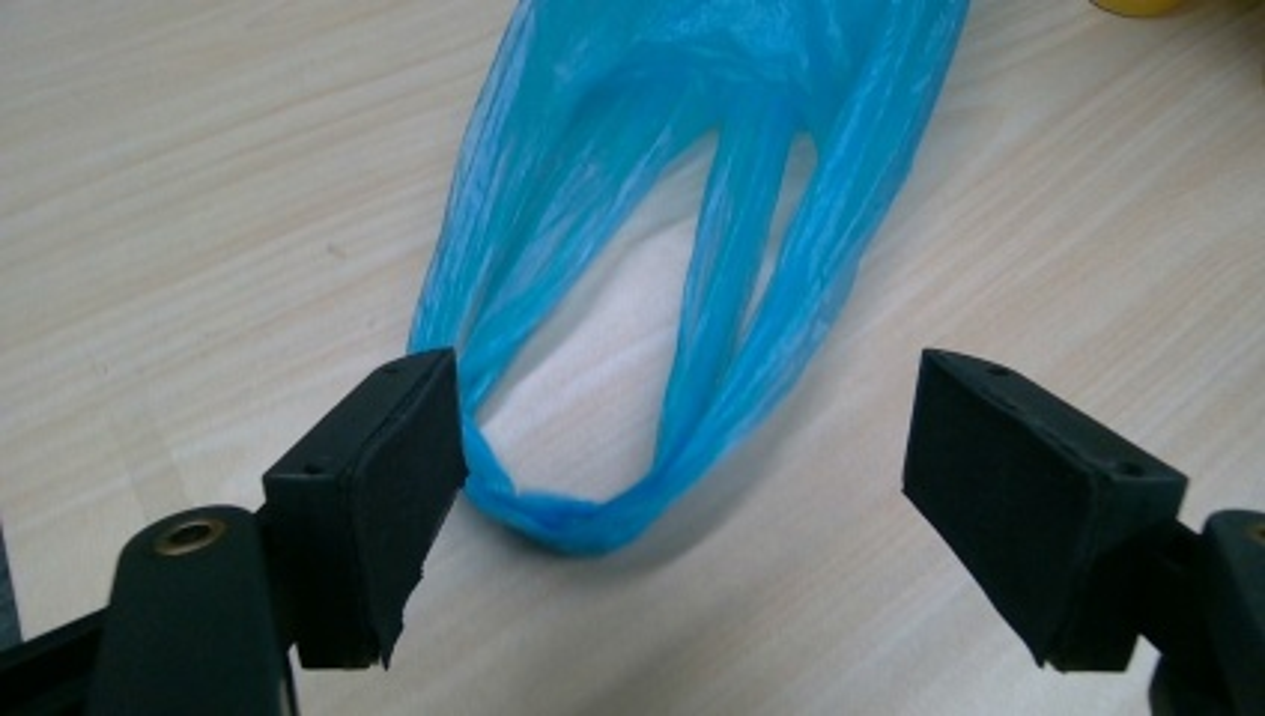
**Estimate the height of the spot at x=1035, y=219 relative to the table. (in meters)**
0.000 meters

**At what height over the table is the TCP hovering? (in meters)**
0.044 meters

